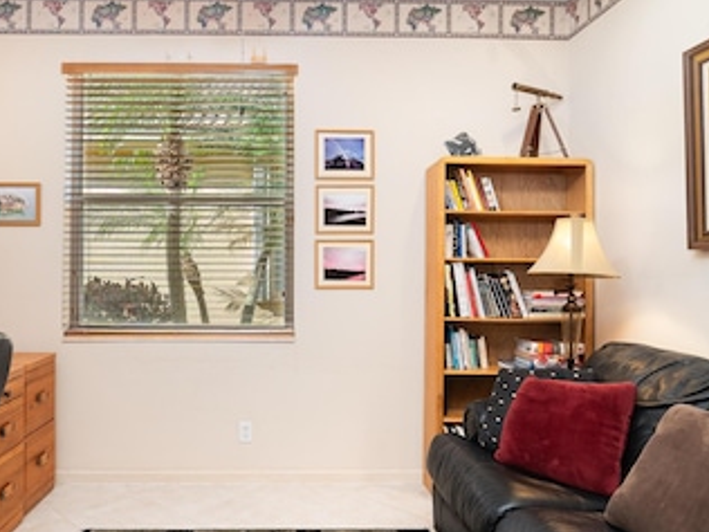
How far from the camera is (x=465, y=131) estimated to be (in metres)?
3.23

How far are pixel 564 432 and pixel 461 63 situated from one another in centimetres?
210

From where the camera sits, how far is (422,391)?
3.18 meters

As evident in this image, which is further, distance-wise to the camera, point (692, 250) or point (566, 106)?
point (566, 106)

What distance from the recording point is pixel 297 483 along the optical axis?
304 cm

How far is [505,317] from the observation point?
9.77 ft

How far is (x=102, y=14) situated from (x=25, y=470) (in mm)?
2455

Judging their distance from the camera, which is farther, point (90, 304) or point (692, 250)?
point (90, 304)

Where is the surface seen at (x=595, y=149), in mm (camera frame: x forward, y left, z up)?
(3106, -1251, 625)

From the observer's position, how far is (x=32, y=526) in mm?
2389

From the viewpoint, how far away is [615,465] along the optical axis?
6.63 feet

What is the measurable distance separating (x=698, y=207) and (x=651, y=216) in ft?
1.08

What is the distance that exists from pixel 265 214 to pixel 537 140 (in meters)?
1.55

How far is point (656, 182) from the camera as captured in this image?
2.65 metres

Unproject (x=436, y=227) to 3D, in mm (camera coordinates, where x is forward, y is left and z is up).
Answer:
(2966, -402, 203)

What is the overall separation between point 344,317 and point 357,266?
30cm

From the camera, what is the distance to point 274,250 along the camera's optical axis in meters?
3.09

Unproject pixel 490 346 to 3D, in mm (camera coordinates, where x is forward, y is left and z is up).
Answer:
(3204, -729, -453)

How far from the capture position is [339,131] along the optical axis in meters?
3.11

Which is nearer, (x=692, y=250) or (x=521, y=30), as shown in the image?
(x=692, y=250)

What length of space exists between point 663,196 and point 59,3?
325 cm
